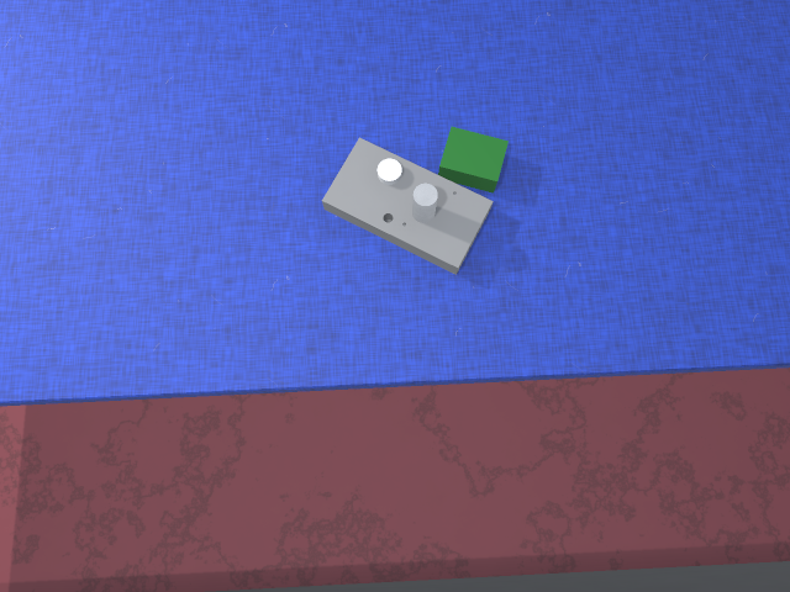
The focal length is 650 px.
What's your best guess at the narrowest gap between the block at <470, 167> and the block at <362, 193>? 7 millimeters
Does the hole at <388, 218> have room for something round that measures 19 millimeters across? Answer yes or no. no
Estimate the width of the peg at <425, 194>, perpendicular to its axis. 26 millimeters
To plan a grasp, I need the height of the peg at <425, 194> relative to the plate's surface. 49 millimeters
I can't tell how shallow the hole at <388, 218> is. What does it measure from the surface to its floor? 18 millimeters
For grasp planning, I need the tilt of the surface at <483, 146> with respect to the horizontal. 0°
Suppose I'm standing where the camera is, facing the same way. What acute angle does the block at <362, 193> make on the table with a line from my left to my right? 28°
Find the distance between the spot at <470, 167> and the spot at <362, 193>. 128 millimeters
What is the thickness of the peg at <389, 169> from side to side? 28 millimeters
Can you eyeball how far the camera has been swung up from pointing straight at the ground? 15°
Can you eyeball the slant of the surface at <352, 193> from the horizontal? 0°
